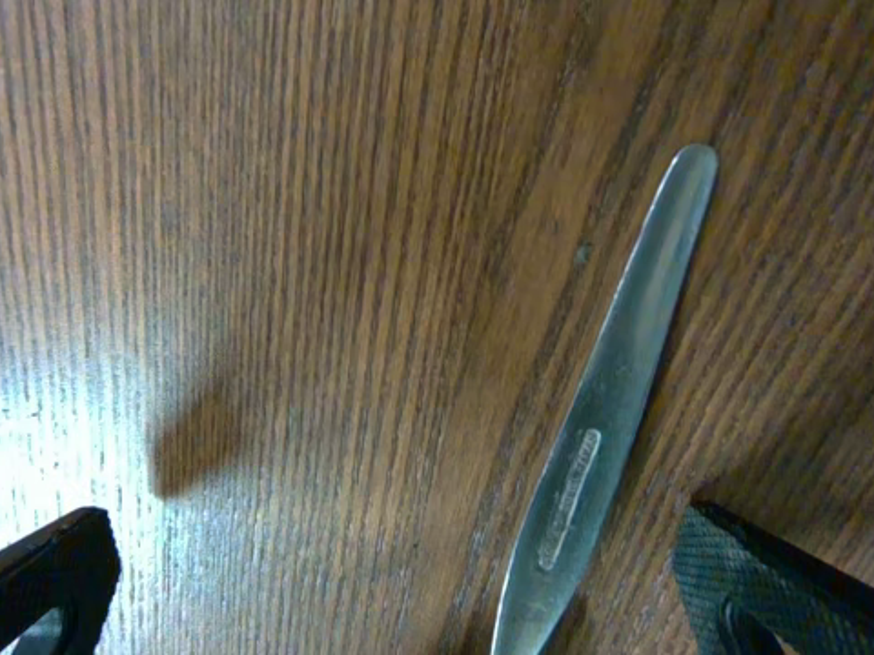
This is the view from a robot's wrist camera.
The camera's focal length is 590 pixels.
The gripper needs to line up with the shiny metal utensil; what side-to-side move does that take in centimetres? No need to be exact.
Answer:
Right by 3 centimetres
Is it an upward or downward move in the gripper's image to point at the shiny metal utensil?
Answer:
Up
